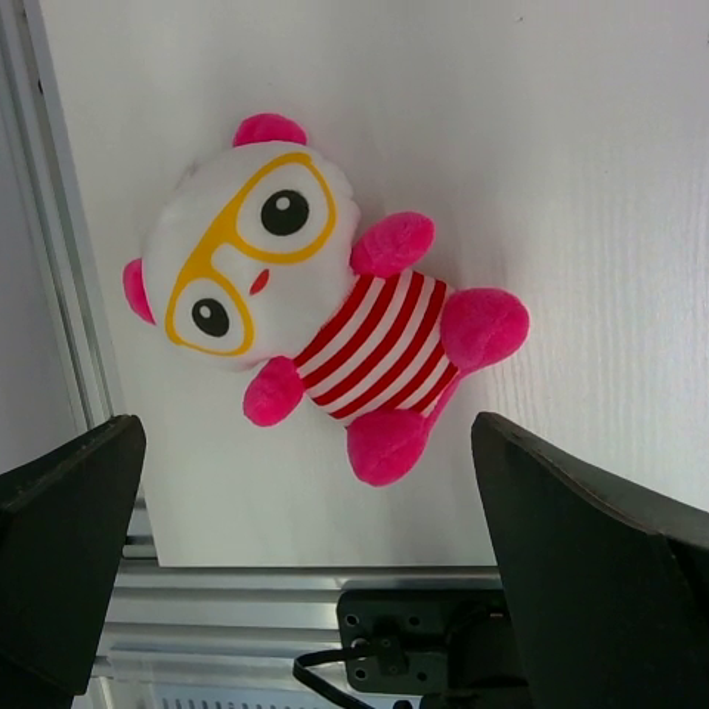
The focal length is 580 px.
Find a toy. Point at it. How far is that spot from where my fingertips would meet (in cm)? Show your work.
Where the fingertips would meet: pixel (305, 429), depth ≈ 14.9 cm
Toy: pixel (253, 273), depth ≈ 26.0 cm
Forward = object depth − fingertip depth = 26.0 − 14.9 = 11.1 cm
Right of the fingertips ≈ -2.3 cm
Down from the fingertips ≈ -5.6 cm
Distance = √(forward² + right² + down²) = √(11.1² + (-2.3)² + (-5.6)²) = 12.6 cm
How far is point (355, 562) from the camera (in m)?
0.372
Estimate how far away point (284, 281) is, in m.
0.260
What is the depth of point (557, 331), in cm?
31.2
